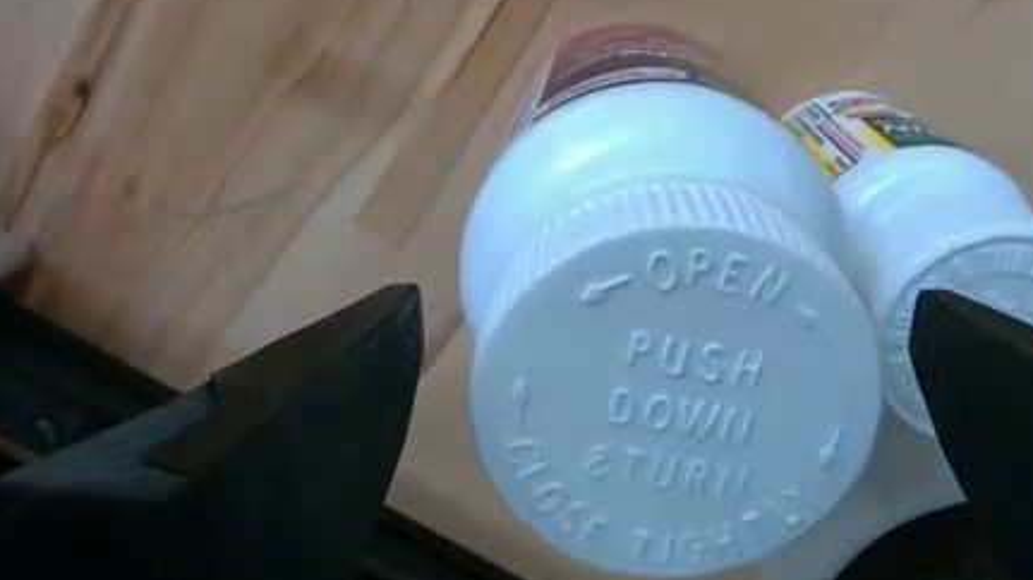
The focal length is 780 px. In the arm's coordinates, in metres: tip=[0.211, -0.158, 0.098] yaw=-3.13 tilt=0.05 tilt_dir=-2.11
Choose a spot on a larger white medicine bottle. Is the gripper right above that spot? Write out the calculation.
Larger white medicine bottle: pixel (669, 363)
Going straight down, the gripper lands at: (678, 294)
Gap right in the picture: about -0.001 m
Gap up in the picture: about -0.012 m
Picture right, in the arm's axes = (cos(yaw), sin(yaw)) = (cos(-3.13), sin(-3.13)) = (-1.000, -0.012)
Picture up, in the arm's axes = (-sin(yaw), cos(yaw)) = (0.012, -1.000)
Move = gap right * picture right + gap up * picture up = -0.001 * (-1.000, -0.012) + (-0.012) * (0.012, -1.000) = (0.001, 0.012) m
Goal = tip + move = (0.211, -0.158) + (0.001, 0.012) = (0.212, -0.146) m
Length of the move = sqrt(0.001^2 + 0.012^2) = 0.012 m
Lined up (within 0.02 m)? 0.012 < 0.02, so yes
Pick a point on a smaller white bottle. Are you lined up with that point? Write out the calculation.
Smaller white bottle: pixel (957, 243)
Going straight down, the gripper lands at: (678, 294)
Gap right in the picture: about 0.060 m
Gap up in the picture: about -0.007 m, after correcting for the viewing angle (in raw pixels, the point is above the landing spot)
Picture right, in the arm's axes = (cos(yaw), sin(yaw)) = (cos(-3.13), sin(-3.13)) = (-1.000, -0.012)
Picture up, in the arm's axes = (-sin(yaw), cos(yaw)) = (0.012, -1.000)
Move = gap right * picture right + gap up * picture up = 0.060 * (-1.000, -0.012) + (-0.007) * (0.012, -1.000) = (-0.060, 0.006) m
Goal = tip + move = (0.211, -0.158) + (-0.060, 0.006) = (0.151, -0.152) m
Length of the move = sqrt((-0.060)^2 + 0.006^2) = 0.060 m
Lined up (within 0.02 m)? 0.060 >= 0.02, so no
